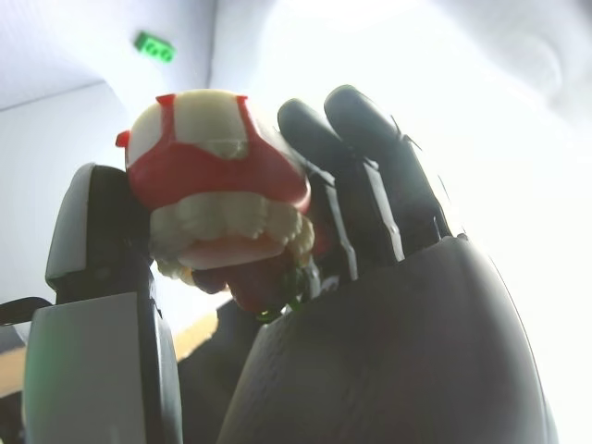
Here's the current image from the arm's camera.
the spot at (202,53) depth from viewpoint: 31.6 centimeters
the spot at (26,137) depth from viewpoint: 22.4 centimeters
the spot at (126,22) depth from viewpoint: 24.1 centimeters
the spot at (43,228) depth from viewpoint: 20.2 centimeters
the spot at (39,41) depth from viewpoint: 20.9 centimeters
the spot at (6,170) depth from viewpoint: 20.9 centimeters
